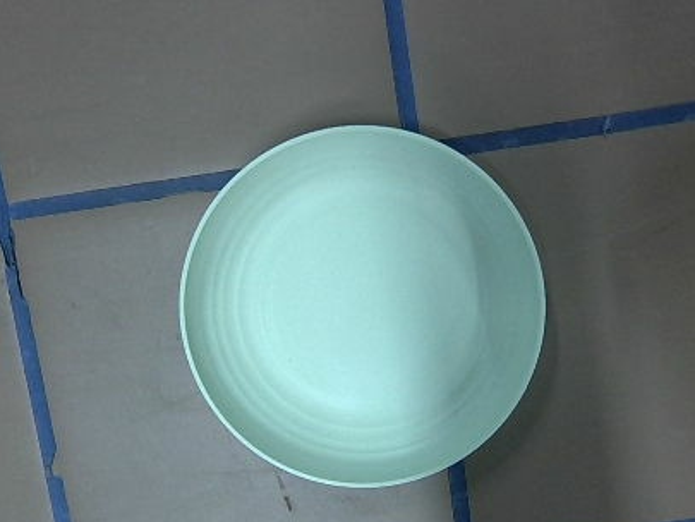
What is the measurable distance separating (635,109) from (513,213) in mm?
94

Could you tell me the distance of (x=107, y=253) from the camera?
1.531 ft

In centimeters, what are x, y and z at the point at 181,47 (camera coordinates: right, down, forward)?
(-9.3, -11.9, 45.5)

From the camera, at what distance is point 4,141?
464 mm

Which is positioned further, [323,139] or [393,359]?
[393,359]

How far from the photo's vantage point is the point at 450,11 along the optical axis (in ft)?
1.465

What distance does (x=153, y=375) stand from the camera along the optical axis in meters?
0.472

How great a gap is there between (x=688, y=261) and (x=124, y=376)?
13.19 inches

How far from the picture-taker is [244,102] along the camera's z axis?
45.6 cm

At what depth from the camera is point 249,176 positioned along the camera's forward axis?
17.09 inches

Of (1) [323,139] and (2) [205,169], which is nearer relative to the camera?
(1) [323,139]

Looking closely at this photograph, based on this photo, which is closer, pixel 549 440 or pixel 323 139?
pixel 323 139

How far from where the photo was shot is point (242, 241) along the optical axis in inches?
17.81

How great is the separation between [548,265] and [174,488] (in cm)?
26.0

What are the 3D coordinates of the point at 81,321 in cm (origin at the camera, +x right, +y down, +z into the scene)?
(-15.7, 3.6, 47.1)

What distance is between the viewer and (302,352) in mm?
461

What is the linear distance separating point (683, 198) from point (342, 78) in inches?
8.00

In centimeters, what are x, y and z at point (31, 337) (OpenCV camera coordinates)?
(-18.7, 4.5, 47.3)

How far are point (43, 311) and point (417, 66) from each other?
259 millimetres

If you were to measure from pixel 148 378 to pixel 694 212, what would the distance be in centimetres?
33.0

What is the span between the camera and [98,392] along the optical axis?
0.474 metres
